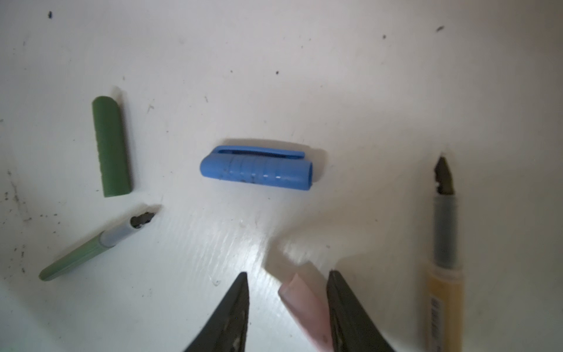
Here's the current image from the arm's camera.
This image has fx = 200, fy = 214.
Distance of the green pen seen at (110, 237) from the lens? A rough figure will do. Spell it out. Twelve centimetres
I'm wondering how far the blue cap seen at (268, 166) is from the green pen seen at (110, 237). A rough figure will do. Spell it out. Twelve centimetres
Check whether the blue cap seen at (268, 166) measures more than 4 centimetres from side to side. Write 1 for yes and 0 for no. 0
